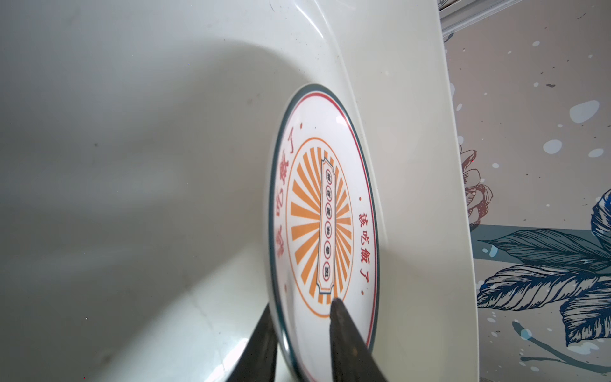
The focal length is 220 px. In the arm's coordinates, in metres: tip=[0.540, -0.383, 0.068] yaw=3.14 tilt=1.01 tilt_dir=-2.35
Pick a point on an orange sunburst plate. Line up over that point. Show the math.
Orange sunburst plate: pixel (317, 231)
Going straight down, the gripper lands at: (292, 307)
Error right in the picture: about 0.028 m
Error up in the picture: about 0.032 m
Picture right, in the arm's axes = (cos(yaw), sin(yaw)) = (cos(3.14), sin(3.14)) = (-1.000, 0.002)
Picture up, in the arm's axes = (-sin(yaw), cos(yaw)) = (-0.002, -1.000)
Move = error right * picture right + error up * picture up = 0.028 * (-1.000, 0.002) + 0.032 * (-0.002, -1.000) = (-0.028, -0.032) m
Goal = tip + move = (0.540, -0.383) + (-0.028, -0.032) = (0.512, -0.415) m
Distance to move = sqrt((-0.028)^2 + (-0.032)^2) = 0.043 m
Lined up already (within 0.02 m)? 0.043 >= 0.02, so no
